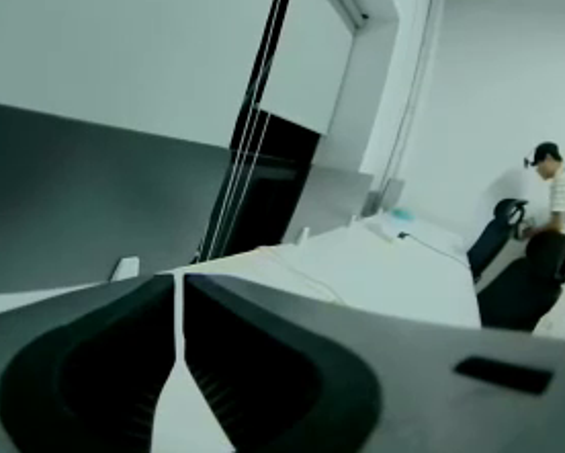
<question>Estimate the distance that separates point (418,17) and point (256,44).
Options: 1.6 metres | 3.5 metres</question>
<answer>1.6 metres</answer>
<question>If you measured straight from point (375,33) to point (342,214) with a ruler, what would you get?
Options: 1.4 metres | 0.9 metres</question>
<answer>0.9 metres</answer>
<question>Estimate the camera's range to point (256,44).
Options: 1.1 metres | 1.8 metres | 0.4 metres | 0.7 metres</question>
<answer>0.7 metres</answer>
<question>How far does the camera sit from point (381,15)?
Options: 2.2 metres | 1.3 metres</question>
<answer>1.3 metres</answer>
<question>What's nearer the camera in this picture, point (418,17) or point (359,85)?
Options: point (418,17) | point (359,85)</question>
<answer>point (359,85)</answer>
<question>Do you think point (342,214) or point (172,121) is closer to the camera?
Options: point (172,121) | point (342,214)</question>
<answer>point (172,121)</answer>
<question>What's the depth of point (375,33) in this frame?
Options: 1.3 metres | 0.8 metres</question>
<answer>1.3 metres</answer>
